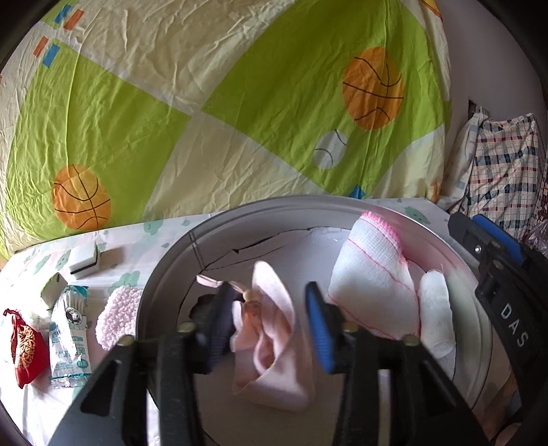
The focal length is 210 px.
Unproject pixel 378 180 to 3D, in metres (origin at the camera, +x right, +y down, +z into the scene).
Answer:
(0.221, -0.107, 0.365)

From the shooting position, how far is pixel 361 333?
7.2cm

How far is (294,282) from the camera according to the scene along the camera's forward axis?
0.214m

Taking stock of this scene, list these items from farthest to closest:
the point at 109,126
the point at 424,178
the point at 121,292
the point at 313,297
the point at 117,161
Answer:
the point at 424,178, the point at 117,161, the point at 109,126, the point at 121,292, the point at 313,297

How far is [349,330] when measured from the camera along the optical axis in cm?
7.5

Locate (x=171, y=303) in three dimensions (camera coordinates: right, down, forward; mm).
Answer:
(-83, 60, 161)

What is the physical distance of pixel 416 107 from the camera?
273mm

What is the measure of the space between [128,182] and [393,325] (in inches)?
15.40

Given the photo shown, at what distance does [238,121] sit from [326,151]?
5.99 inches

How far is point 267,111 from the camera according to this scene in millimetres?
280

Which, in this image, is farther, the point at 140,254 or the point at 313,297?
the point at 140,254

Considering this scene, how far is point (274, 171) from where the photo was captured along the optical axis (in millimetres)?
338

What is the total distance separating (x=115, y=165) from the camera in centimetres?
25.2

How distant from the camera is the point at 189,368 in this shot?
6.0 cm

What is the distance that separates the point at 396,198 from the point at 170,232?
44.4 cm

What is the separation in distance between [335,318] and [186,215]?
0.334 m

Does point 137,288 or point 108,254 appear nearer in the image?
point 137,288

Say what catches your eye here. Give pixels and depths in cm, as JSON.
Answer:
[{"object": "cloud-print bed sheet", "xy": [113, 250], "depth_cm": 27.7}, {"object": "round metal tin", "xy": [164, 274], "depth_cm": 15.5}]
